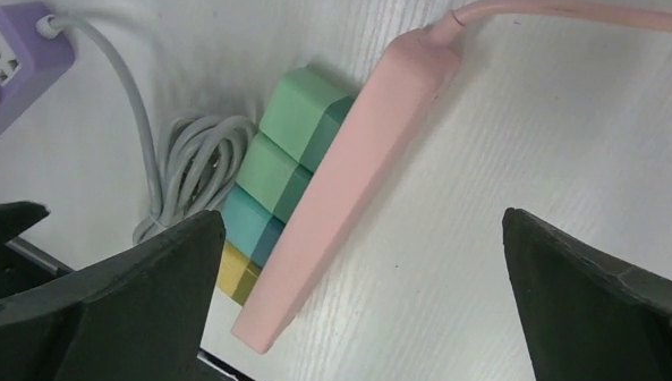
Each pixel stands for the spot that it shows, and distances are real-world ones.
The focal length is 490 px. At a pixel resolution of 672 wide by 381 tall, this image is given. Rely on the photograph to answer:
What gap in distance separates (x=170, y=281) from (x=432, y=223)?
189 mm

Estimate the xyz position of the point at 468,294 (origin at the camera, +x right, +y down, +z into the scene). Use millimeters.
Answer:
(78, 60, 287)

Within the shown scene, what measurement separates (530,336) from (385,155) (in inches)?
4.69

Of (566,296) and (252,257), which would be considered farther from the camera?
(252,257)

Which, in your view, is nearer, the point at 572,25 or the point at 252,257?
the point at 572,25

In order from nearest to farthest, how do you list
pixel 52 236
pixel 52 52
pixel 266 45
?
pixel 266 45 < pixel 52 52 < pixel 52 236

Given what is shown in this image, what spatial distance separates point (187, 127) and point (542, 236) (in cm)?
23.2

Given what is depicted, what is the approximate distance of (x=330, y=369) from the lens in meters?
0.37

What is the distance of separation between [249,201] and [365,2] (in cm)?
13.5

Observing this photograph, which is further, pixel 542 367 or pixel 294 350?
pixel 294 350

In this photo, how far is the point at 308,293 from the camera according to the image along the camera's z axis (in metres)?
0.32

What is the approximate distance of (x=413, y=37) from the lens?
0.21 m

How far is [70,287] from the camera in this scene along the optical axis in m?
0.09

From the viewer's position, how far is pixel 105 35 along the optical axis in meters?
0.33

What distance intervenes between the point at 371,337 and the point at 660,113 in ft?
0.72

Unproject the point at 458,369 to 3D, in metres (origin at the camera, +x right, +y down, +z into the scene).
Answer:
(0.078, 0.113, 0.313)

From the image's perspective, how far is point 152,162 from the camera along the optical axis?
0.30m

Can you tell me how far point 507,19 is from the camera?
0.22m

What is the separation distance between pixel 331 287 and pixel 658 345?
273 millimetres

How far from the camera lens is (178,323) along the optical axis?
0.12m

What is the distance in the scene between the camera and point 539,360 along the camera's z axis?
0.12 m

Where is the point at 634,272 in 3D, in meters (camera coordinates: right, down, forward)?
(0.058, 0.016, 0.092)

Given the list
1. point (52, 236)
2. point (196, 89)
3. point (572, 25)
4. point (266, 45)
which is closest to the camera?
point (572, 25)
